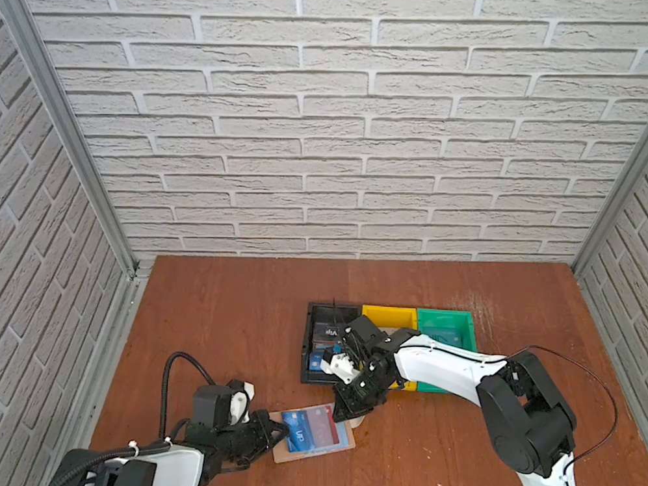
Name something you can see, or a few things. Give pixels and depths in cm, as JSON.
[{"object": "black storage bin", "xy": [324, 322], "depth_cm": 109.6}, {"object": "green storage bin", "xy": [452, 326], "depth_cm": 118.6}]
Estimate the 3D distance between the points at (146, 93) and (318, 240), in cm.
50.8
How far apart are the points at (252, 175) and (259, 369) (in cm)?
44.2
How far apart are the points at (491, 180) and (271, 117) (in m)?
0.522
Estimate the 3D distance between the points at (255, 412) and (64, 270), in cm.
51.4
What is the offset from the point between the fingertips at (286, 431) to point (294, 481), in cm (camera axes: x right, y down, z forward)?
1.9, 8.5, -3.5
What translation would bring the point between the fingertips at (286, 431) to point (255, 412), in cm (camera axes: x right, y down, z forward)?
-4.5, -5.4, -8.9
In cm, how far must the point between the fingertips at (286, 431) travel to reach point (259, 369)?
17.4
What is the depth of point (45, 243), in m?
0.909
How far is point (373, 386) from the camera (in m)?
0.841
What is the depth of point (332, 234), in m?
1.213
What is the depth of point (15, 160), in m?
0.823
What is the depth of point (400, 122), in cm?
98.8
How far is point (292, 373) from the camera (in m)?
1.030
